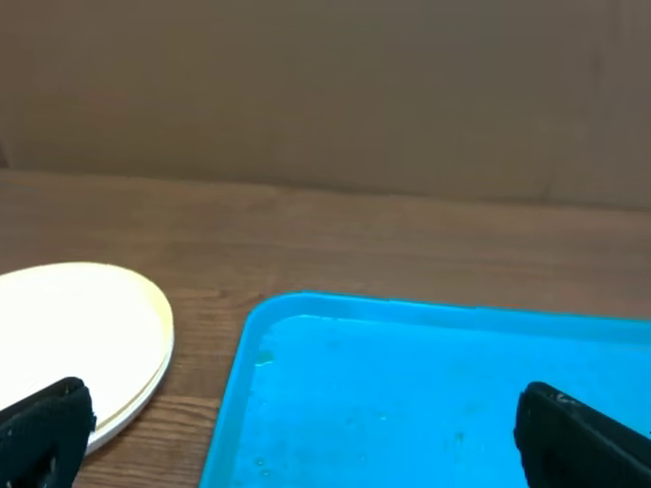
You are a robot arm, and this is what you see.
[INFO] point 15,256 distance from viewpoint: 41.6 cm
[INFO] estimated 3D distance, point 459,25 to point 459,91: 7.6 cm
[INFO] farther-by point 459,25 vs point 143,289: 16.8 cm
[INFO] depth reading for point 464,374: 33.0 cm
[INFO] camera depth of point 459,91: 55.0 cm
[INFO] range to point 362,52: 52.5 cm
